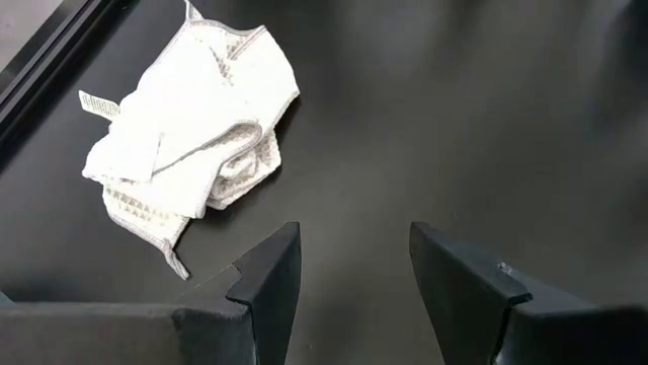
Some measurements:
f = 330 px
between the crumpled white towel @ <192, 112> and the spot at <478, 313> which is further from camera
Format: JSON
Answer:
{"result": "crumpled white towel @ <192, 112>"}
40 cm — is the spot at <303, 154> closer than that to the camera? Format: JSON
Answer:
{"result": true}
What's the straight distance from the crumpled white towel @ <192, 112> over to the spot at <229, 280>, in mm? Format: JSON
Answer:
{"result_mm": 237}
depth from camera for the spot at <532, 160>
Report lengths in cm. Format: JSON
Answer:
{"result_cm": 31}
